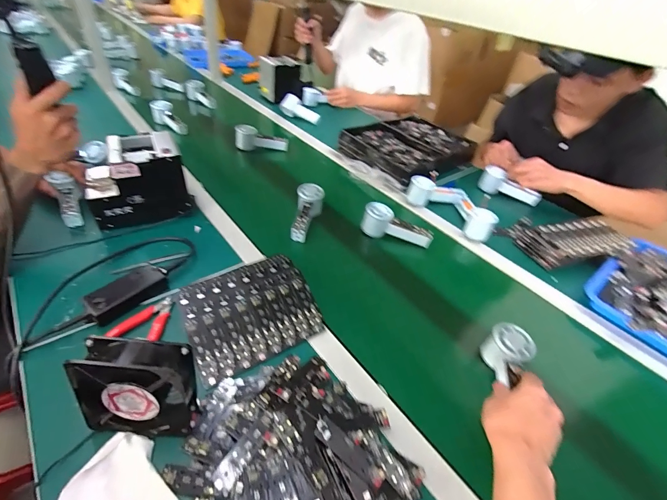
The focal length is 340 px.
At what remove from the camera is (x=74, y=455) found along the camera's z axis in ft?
1.238

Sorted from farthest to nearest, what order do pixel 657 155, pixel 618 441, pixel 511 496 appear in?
pixel 657 155
pixel 618 441
pixel 511 496

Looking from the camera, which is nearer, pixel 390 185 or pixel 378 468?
pixel 378 468

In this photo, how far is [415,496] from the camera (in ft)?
1.285

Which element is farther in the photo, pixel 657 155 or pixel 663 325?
pixel 657 155

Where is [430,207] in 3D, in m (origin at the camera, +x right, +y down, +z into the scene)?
(0.258, -0.115, 0.911)

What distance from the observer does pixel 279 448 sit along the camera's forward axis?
396 millimetres

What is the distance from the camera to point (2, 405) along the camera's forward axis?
732 mm

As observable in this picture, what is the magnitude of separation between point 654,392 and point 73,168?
3.926ft

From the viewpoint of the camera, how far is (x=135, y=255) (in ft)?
2.070

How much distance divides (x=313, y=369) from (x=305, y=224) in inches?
13.30

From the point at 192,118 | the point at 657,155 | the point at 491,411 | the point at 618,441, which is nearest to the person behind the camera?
the point at 491,411

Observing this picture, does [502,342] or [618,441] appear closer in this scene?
[502,342]

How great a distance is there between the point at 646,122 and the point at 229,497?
1242 mm

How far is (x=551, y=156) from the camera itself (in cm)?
106.8

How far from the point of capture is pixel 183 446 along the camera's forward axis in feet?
1.296

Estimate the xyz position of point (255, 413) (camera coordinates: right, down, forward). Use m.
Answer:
(-0.099, 0.205, 0.422)

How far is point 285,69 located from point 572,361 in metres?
1.352

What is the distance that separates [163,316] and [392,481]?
39.9 centimetres

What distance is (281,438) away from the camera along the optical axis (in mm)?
397

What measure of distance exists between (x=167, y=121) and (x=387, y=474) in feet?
3.896

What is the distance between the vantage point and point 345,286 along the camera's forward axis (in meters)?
0.764

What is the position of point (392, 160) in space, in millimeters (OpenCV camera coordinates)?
(173, -266, 998)
